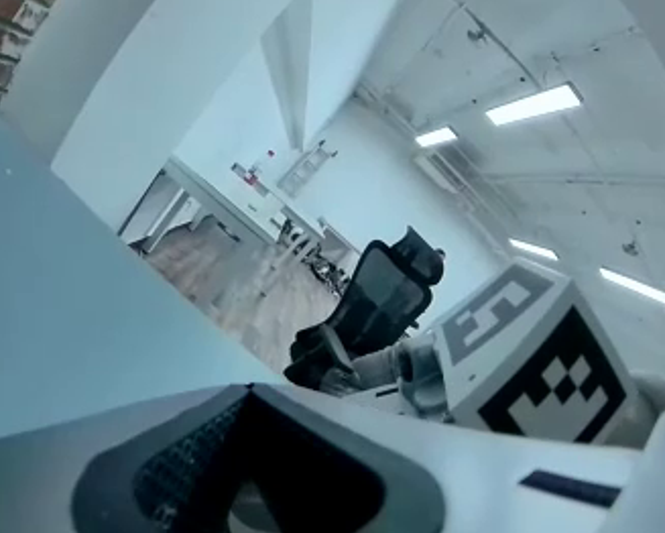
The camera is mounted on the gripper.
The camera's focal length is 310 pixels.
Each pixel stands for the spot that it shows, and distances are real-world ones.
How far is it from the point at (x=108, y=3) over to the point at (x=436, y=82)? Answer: 160.7 inches
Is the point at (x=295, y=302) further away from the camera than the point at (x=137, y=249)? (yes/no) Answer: yes
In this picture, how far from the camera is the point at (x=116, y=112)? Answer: 16.4 inches
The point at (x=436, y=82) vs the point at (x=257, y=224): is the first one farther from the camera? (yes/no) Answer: yes
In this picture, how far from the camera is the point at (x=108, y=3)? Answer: 11.5 inches
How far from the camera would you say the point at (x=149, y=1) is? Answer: 12.0 inches
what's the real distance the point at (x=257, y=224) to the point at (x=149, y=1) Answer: 28.3 inches
